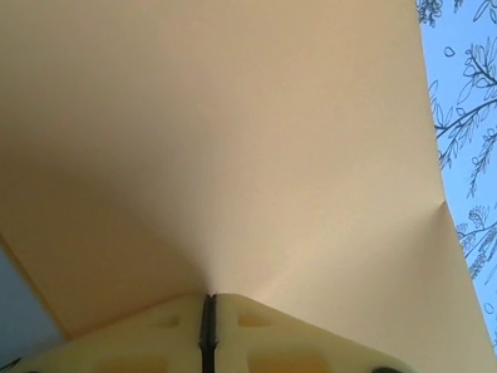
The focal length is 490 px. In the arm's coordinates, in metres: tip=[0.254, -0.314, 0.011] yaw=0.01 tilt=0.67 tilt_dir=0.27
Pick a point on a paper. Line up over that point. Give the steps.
Paper: pixel (146, 57)
Going straight down, the gripper lands at: (203, 316)
Offset right in the image ≈ -0.010 m
Offset up in the image ≈ 0.050 m
Image right, in the arm's axes = (cos(yaw), sin(yaw)) = (cos(0.01), sin(0.01)) = (1.000, 0.010)
Image up, in the arm's axes = (-sin(yaw), cos(yaw)) = (-0.010, 1.000)
Move = offset right · image right + offset up · image up = -0.010 · (1.000, 0.010) + 0.050 · (-0.010, 1.000) = (-0.011, 0.050) m
New position = tip + move = (0.254, -0.314) + (-0.011, 0.050) = (0.243, -0.264) m
Distance to move = √((-0.011)² + 0.050²) = 0.051 m
Lined up already (within 0.02 m)? 0.051 ≥ 0.02, so no
